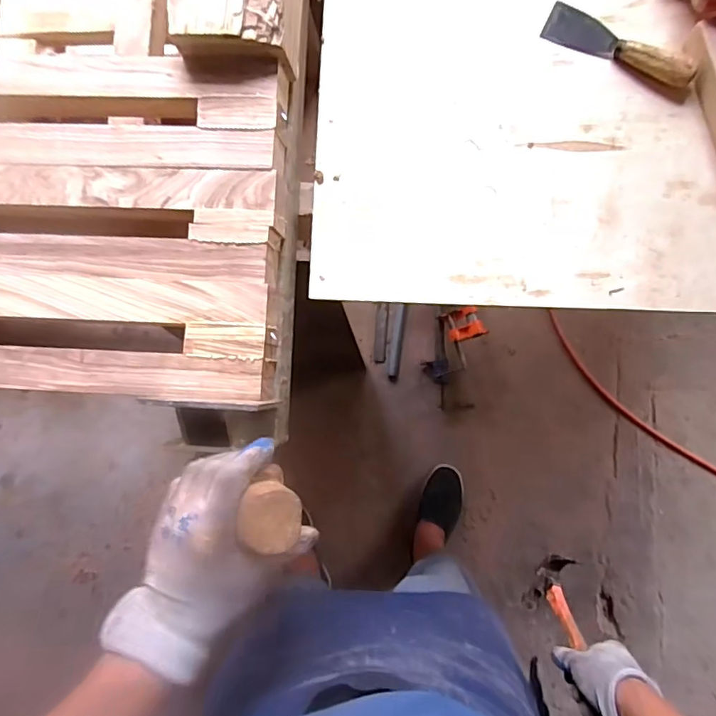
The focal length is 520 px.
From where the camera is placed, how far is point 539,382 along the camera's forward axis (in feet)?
4.256

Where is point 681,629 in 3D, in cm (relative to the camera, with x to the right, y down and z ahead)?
(78.8, 65.9, 121.2)

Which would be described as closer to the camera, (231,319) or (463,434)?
(231,319)

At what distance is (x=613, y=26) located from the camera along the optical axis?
553 millimetres

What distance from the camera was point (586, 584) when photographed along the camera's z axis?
4.108 feet

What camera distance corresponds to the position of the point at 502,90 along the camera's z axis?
576mm

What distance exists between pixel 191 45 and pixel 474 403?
1.034 m

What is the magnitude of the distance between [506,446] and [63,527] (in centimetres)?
121.3

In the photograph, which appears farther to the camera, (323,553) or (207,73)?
(323,553)

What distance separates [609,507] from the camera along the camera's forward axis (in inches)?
49.48

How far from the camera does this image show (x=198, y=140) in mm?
532

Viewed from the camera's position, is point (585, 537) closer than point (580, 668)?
No

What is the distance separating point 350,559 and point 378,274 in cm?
96.0

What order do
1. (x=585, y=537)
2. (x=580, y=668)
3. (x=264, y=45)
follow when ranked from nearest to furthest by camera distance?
(x=264, y=45) < (x=580, y=668) < (x=585, y=537)

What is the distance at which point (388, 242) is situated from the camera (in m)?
0.589

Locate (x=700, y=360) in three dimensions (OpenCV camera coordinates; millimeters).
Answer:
(859, 6, 1241)

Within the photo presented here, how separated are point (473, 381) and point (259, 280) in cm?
91.5

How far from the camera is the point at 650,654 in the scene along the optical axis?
1206 mm

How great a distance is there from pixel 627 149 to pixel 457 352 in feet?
2.308

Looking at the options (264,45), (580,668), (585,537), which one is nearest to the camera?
(264,45)

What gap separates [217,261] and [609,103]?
0.459 metres

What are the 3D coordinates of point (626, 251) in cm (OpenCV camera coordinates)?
(29.5, -11.7, 54.8)

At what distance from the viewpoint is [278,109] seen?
0.533 meters
